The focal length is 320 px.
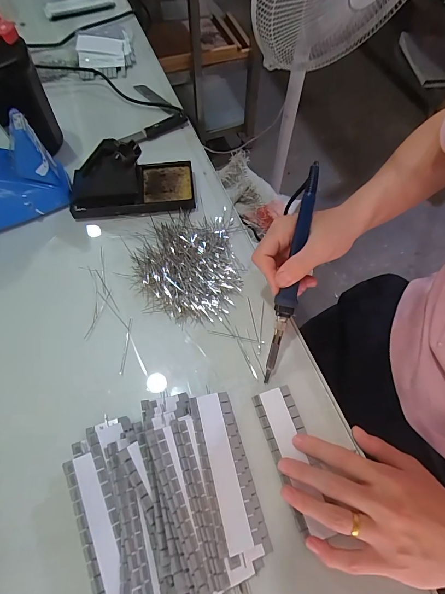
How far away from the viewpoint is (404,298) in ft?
1.392

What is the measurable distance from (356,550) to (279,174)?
1.182m

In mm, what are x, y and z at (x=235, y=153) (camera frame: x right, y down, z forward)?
(40, -425, 953)

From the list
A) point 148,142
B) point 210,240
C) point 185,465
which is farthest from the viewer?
point 148,142

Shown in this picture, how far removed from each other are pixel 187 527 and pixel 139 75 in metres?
0.647

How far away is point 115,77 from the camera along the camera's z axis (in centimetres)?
55.5

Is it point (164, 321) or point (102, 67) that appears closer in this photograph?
point (164, 321)

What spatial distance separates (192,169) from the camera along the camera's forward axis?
1.540 ft

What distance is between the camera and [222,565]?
0.815 feet

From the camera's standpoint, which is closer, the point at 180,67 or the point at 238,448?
the point at 238,448

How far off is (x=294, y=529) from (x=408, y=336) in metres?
0.262

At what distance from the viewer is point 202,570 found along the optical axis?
0.243 metres

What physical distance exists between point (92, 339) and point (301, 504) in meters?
0.256

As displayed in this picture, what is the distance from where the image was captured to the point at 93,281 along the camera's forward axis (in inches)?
14.97

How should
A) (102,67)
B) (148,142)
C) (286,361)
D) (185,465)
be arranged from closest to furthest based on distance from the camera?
(185,465)
(286,361)
(148,142)
(102,67)

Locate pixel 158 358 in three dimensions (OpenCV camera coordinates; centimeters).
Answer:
(-6.8, 6.5, 34.2)

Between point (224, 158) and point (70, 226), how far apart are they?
1.213 meters

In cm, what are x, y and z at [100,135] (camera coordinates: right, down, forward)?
(-22.0, -29.2, 58.1)

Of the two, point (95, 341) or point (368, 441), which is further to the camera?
point (95, 341)

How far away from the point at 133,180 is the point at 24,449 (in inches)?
12.45

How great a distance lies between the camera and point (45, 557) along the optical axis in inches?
10.63

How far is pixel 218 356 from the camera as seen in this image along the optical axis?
344 millimetres

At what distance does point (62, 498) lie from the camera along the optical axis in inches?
11.32
